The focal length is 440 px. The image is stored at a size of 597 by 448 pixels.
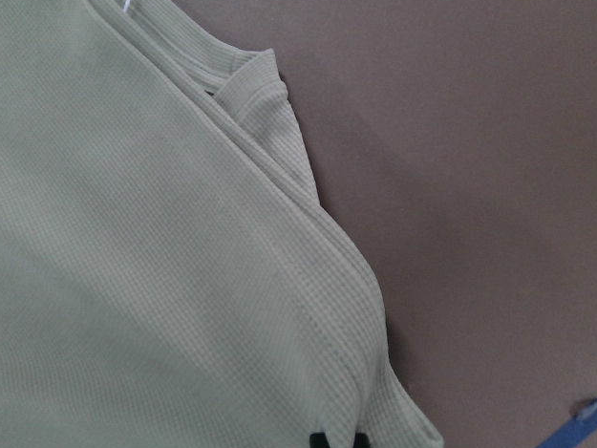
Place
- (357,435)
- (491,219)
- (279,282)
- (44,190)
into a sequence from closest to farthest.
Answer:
(357,435) < (279,282) < (491,219) < (44,190)

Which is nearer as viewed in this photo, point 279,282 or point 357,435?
point 357,435

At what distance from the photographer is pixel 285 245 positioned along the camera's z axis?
17.5cm

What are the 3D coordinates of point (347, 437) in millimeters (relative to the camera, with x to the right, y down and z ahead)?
(16, 71, 146)

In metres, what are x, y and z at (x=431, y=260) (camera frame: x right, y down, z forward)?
(0.061, 0.017, 0.203)

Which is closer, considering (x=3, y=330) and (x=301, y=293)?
(x=301, y=293)

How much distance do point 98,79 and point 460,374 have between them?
226 millimetres

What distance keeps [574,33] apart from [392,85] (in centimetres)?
8.4

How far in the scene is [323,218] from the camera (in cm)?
17.8

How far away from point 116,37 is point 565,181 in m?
0.224

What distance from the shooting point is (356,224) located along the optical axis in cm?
20.8

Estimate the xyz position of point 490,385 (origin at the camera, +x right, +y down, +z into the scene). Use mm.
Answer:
(86, 72, 197)

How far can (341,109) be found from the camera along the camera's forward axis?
8.28 inches

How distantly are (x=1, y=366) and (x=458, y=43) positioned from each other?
0.271 m

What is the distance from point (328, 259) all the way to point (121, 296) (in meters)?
0.095

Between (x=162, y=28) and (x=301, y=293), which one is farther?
(x=162, y=28)

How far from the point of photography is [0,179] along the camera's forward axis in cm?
22.5

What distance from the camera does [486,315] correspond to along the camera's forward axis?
0.651 feet

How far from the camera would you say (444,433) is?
0.199 metres

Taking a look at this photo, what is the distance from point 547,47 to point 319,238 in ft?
0.455

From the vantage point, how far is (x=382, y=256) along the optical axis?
0.206m

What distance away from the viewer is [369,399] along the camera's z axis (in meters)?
0.159

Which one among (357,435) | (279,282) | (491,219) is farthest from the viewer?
(491,219)
